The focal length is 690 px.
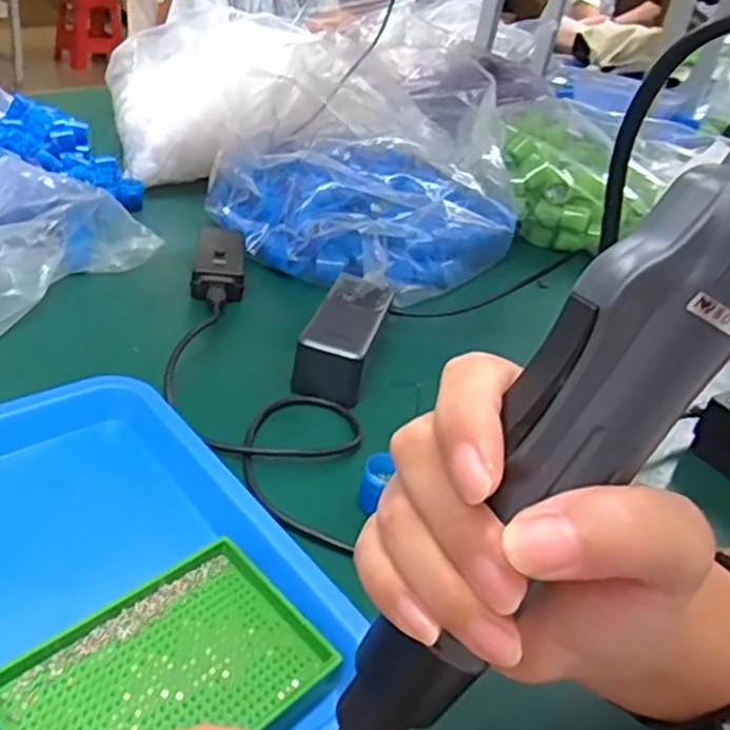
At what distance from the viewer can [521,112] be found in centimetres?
101.8

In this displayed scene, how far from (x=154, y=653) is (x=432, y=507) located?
20.1 cm

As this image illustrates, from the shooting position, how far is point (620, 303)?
184 mm

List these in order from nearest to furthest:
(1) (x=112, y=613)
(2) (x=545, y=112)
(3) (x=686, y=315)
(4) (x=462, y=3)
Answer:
1. (3) (x=686, y=315)
2. (1) (x=112, y=613)
3. (2) (x=545, y=112)
4. (4) (x=462, y=3)

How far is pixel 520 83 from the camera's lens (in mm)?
1178

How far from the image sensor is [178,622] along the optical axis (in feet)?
1.15

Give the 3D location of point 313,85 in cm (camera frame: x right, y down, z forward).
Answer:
(-6.1, -32.4, 77.2)

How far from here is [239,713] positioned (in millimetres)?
322

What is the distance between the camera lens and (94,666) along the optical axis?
322 millimetres

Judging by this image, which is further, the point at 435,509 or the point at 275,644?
the point at 275,644

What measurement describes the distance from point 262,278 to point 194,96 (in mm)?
373

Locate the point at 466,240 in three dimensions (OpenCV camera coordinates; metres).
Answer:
(0.105, -0.137, 0.760)

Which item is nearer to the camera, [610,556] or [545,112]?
[610,556]

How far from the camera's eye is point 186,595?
363mm

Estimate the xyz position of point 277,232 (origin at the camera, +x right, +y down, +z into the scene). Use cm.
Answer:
(-9.7, -14.6, 74.1)

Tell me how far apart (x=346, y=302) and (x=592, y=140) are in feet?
2.08

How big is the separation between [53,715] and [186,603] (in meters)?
0.08

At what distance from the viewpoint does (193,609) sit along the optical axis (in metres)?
0.36

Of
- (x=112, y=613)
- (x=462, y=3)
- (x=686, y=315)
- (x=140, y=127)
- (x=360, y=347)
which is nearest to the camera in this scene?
(x=686, y=315)

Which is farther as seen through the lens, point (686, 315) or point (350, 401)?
point (350, 401)

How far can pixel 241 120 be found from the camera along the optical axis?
782 millimetres

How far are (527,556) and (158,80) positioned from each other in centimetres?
93.8

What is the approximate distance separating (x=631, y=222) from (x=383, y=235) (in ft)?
1.30
